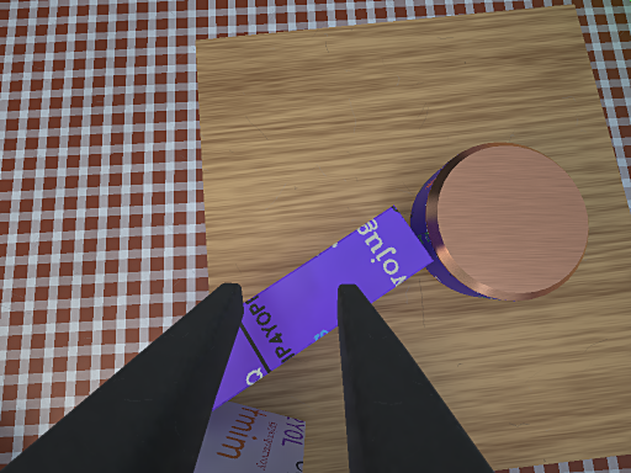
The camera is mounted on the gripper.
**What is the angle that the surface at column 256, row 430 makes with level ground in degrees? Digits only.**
90

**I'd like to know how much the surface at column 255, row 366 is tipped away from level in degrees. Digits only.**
0

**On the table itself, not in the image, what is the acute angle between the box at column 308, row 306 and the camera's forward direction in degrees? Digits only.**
57

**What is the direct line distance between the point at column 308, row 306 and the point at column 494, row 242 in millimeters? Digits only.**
99

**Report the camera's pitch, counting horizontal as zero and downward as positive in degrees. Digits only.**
82

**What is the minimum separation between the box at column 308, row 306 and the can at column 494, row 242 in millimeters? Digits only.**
8

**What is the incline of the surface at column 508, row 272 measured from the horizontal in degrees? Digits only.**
0

